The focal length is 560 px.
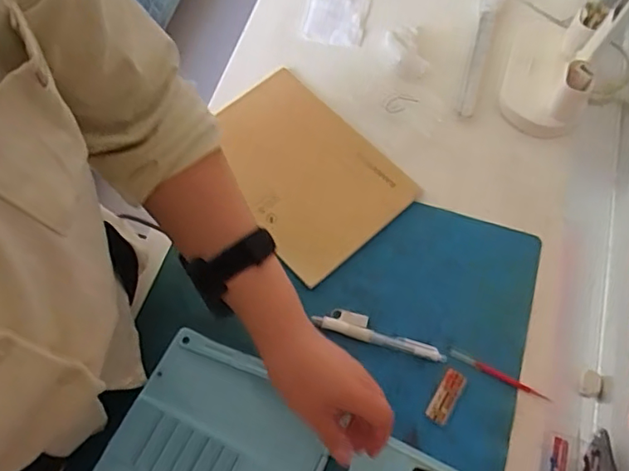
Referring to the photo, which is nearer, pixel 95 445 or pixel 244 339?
pixel 95 445

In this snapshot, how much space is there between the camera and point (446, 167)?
650mm

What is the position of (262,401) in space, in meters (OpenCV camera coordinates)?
(-0.049, 0.159, 0.536)

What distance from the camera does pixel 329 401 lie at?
0.44 meters

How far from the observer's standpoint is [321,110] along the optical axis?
683 mm

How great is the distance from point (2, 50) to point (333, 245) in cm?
40.6

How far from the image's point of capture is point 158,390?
1.734 feet

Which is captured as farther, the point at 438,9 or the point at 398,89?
the point at 438,9

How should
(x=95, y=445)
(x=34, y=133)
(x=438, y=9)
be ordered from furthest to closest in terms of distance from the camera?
(x=438, y=9) > (x=95, y=445) > (x=34, y=133)

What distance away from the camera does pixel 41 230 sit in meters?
0.28

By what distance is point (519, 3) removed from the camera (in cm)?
72.4

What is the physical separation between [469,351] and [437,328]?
0.125 feet

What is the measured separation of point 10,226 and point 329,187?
40.4cm

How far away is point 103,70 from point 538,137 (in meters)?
0.51

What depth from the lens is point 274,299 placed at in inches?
16.93

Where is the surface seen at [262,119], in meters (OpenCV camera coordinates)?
(-0.062, -0.139, 0.665)

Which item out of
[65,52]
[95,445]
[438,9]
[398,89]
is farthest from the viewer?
[438,9]

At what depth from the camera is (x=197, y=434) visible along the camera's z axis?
0.52 m

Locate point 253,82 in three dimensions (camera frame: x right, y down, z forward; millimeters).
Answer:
(-77, -194, 704)

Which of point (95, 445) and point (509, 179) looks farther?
point (509, 179)

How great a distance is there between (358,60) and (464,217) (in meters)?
0.25

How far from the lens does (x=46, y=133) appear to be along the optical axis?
10.87 inches

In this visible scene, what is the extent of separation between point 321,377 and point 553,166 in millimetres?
396
